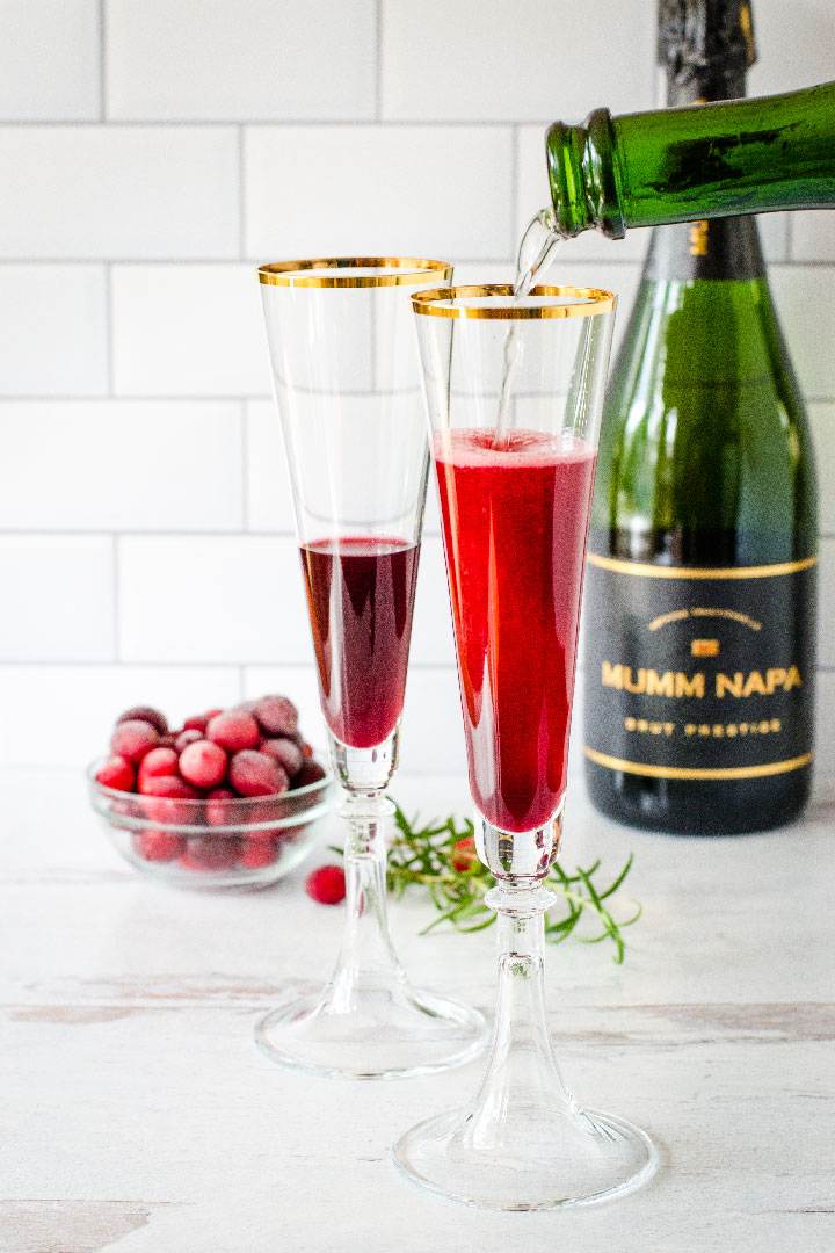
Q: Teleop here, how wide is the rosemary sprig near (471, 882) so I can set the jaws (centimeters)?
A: 3.8 cm
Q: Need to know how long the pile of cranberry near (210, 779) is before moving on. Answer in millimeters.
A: 75 mm
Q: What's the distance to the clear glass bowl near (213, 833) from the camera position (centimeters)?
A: 87.0 cm
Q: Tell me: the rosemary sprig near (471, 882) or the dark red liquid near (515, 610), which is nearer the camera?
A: The dark red liquid
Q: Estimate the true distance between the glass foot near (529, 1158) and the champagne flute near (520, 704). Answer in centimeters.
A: 12.8 cm
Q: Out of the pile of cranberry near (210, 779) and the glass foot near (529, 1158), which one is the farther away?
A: The pile of cranberry
